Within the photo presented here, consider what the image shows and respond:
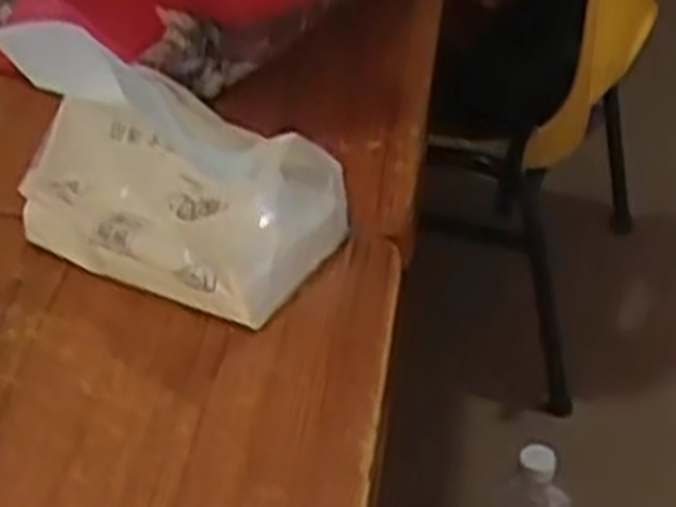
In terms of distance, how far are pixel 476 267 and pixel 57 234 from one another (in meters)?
0.73

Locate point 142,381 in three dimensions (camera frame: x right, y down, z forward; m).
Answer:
(-0.082, 0.054, 0.498)

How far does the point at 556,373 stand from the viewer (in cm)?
132.2

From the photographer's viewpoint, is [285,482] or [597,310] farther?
[597,310]

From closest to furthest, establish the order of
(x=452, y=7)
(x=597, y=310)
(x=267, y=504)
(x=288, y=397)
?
(x=267, y=504), (x=288, y=397), (x=452, y=7), (x=597, y=310)

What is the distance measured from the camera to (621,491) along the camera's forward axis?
4.481 ft

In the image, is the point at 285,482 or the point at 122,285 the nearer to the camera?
the point at 285,482

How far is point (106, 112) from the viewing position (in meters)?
0.53

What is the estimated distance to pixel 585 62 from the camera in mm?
1306

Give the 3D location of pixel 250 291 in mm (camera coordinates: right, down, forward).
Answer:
(-38, 17, 518)

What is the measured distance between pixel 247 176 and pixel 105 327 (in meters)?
0.09

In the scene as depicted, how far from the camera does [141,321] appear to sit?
530mm

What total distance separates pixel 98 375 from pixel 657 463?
1.02m

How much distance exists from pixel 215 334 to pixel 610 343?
0.92 m

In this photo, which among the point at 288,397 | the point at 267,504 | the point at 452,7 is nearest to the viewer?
the point at 267,504

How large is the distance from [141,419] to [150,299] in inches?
2.95

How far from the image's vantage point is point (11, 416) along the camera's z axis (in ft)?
1.59

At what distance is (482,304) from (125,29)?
64.6 centimetres

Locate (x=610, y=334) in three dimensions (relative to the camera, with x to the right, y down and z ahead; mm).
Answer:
(316, 93, 1352)

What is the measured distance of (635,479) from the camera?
136.5 centimetres

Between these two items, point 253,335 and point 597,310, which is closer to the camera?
point 253,335

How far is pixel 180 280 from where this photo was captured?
1.682 ft

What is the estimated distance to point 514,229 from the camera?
1.22 metres
